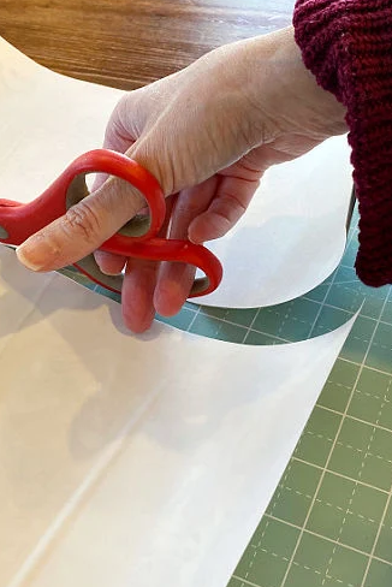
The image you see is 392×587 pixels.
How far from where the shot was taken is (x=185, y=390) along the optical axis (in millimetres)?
519

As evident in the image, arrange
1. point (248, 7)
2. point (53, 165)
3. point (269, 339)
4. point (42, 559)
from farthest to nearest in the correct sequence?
point (248, 7), point (53, 165), point (269, 339), point (42, 559)

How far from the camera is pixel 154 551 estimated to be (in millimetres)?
453

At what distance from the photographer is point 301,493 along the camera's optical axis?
482mm

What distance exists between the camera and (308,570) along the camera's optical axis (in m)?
0.45

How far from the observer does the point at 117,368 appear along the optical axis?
54cm

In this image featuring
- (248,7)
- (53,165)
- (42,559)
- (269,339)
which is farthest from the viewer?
(248,7)

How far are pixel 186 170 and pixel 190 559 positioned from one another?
23cm

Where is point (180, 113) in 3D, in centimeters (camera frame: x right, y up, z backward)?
(-1, 11, -51)

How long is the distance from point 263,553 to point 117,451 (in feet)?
0.33

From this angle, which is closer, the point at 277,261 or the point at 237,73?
the point at 237,73

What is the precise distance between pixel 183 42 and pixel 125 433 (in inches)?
16.2

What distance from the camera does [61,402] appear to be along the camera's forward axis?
1.71 feet

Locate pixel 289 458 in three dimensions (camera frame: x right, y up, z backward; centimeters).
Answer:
(5, -9, -48)

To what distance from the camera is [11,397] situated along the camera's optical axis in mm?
522

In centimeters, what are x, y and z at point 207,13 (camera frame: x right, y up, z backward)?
(1, 27, -80)

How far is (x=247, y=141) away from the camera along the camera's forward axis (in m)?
0.53

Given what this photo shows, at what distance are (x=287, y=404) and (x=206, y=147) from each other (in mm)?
163

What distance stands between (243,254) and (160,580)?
25cm

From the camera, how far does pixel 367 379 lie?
20.9 inches

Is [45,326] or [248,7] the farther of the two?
[248,7]

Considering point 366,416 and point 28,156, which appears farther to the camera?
point 28,156

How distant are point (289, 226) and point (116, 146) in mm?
143
